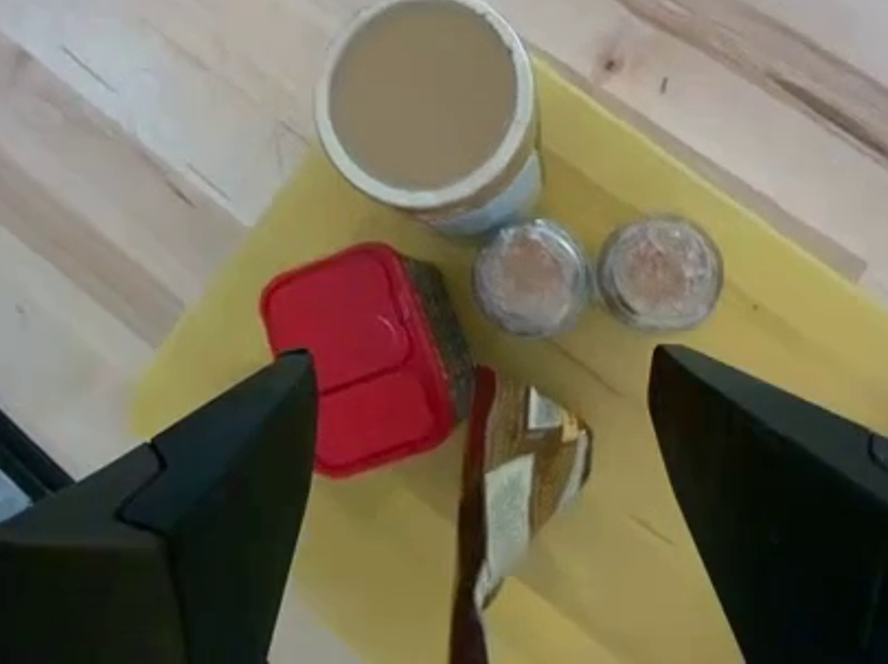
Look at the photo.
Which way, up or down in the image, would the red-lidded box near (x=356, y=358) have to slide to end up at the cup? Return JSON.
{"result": "up"}

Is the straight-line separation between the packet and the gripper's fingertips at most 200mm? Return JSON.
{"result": true}

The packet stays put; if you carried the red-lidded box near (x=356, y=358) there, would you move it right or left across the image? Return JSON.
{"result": "right"}

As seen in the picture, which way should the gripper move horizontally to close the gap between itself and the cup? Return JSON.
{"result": "left"}

